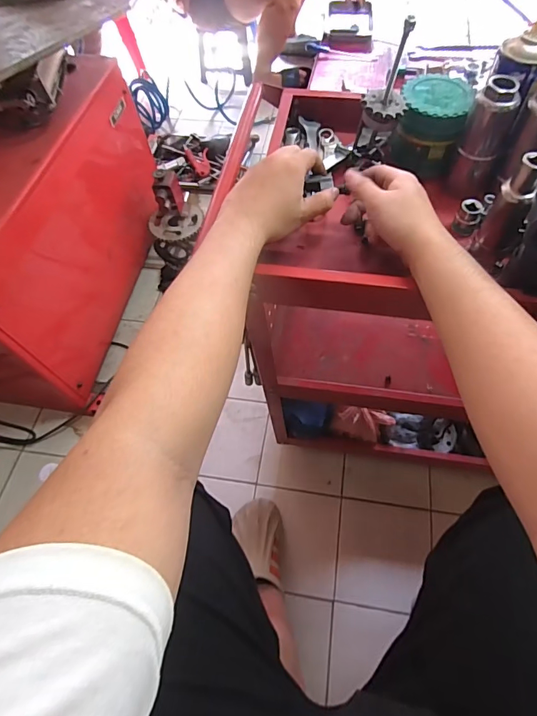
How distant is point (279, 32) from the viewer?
1519 millimetres

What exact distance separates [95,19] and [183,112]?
120.9cm

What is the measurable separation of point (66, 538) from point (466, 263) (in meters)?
0.36

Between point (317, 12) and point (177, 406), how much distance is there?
93.83 inches

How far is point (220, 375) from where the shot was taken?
30.8cm

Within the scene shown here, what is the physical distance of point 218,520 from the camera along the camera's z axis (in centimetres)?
58.0

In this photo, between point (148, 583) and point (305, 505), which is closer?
point (148, 583)

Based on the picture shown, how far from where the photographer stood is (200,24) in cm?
183.9

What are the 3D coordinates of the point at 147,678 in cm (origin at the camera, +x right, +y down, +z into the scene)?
(-5.4, 14.4, 21.6)

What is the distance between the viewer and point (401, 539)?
100.0 cm

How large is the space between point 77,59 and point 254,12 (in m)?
0.88

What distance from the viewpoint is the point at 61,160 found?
0.93m

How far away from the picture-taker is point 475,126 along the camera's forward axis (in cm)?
47.6

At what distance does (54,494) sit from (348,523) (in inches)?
35.55

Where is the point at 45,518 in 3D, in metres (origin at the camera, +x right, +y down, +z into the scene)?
(-0.104, 0.073, 0.217)

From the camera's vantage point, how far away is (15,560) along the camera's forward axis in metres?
0.20

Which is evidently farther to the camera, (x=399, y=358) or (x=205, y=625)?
(x=399, y=358)

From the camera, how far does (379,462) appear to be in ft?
3.54

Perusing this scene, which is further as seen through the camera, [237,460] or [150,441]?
[237,460]

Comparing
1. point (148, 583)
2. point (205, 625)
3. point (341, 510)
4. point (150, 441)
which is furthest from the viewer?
point (341, 510)

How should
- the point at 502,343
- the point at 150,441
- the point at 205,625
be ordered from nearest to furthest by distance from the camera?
the point at 150,441
the point at 502,343
the point at 205,625

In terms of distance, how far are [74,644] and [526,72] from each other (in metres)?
0.63

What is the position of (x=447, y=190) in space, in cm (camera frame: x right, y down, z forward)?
(25.6, -24.2, 57.2)
